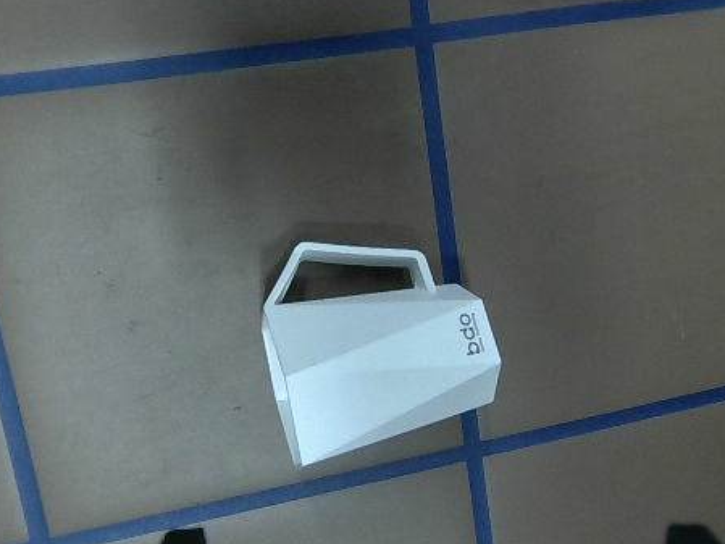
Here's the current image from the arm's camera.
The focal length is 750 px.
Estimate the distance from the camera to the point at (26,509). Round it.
40 centimeters

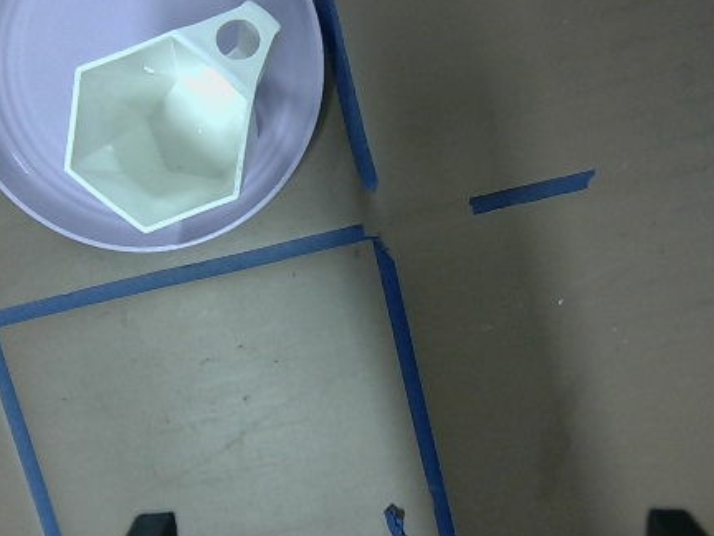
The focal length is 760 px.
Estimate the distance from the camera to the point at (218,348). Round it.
46 centimeters

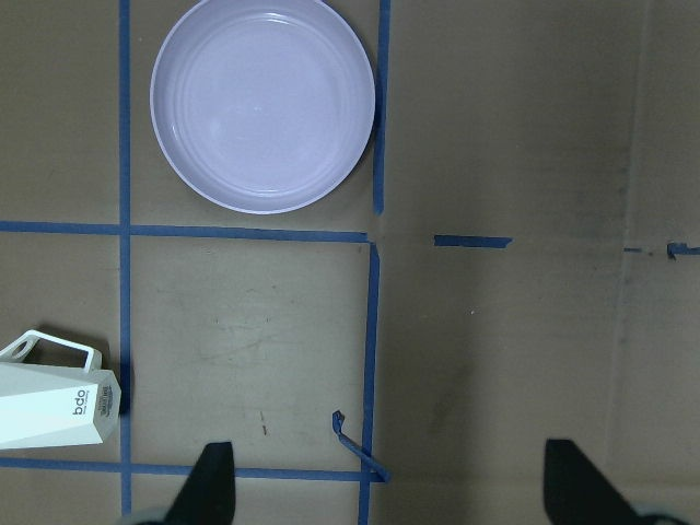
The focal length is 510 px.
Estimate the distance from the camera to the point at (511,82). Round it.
47 centimeters

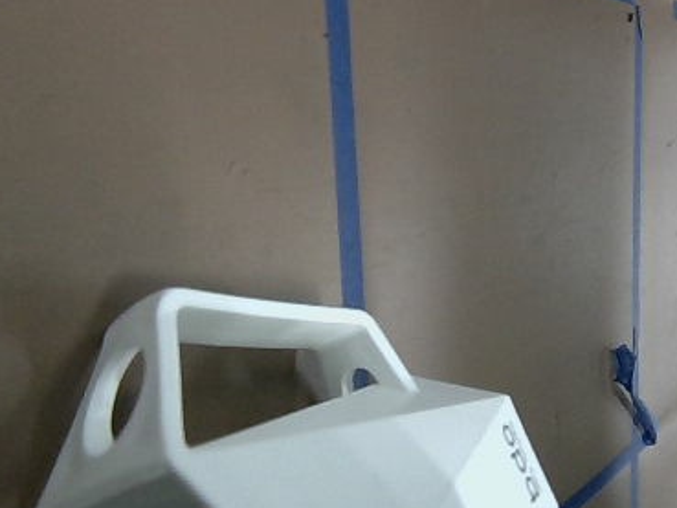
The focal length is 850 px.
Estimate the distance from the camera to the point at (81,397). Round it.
18 centimeters

